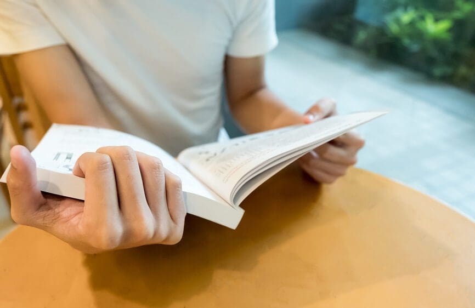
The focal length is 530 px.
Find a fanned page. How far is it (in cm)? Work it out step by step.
Position in the image: (262, 153)
Edges: (196, 176), (384, 112)
Apparent size = √((384 − 196)² + (176 − 112)²) = 199 px
Actual size ≈ 14.5 cm
Distance = focal length × actual size / apparent size = 530 × 14.5 / 199 = 38.6 cm
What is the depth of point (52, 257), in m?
0.388
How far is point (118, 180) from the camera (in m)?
0.324
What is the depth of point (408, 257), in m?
0.399
